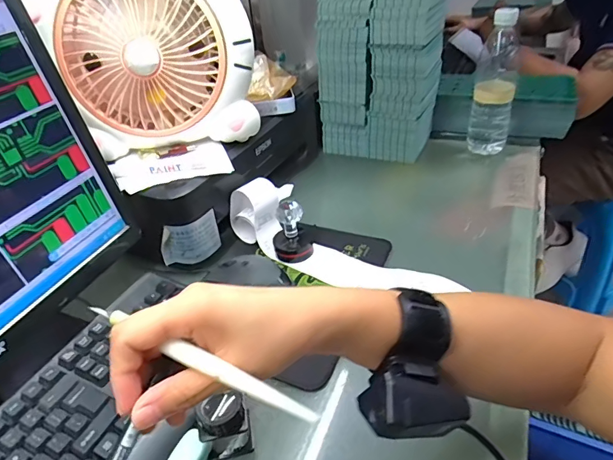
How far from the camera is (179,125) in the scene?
55.7 cm

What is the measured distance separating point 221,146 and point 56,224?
0.761ft

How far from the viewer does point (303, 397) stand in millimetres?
406

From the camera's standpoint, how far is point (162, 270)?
1.904 ft

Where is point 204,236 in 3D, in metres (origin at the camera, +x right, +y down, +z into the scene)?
(-0.133, 0.008, 0.550)

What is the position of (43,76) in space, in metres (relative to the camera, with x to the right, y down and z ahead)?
(-0.261, -0.152, 0.411)

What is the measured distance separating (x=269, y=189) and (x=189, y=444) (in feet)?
1.126

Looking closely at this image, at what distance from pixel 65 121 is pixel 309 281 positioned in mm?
325

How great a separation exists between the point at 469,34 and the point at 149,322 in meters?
1.162

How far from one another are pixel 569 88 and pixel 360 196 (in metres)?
0.381

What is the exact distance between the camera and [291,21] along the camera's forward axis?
1.711 metres

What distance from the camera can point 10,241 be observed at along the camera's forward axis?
0.391 meters

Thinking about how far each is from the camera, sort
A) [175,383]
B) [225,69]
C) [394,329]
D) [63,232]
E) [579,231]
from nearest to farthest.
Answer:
[175,383] → [394,329] → [63,232] → [225,69] → [579,231]

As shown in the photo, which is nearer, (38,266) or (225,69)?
(38,266)

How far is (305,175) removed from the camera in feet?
2.785

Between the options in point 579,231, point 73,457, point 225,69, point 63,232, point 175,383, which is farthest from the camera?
point 579,231

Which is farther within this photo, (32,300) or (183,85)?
(183,85)

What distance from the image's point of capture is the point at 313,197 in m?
0.861

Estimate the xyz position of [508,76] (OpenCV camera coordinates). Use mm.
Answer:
(320, -245, 688)

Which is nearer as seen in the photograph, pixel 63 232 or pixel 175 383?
pixel 175 383

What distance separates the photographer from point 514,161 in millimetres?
713

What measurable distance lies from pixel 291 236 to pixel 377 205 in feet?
1.027

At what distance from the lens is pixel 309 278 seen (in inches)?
20.97
